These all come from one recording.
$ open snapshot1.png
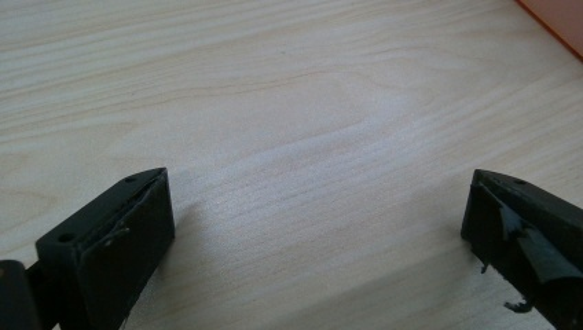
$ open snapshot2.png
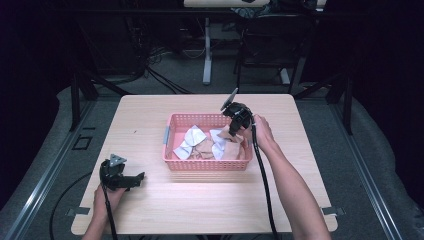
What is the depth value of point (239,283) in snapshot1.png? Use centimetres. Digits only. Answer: 11.2
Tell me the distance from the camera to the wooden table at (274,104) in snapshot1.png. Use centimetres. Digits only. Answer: 14.7
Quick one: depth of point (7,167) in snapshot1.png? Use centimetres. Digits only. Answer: 13.1
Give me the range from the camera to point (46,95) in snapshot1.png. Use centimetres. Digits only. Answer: 14.7
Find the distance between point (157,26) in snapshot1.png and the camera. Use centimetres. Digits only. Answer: 16.8
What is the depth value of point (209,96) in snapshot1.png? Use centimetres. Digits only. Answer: 14.8
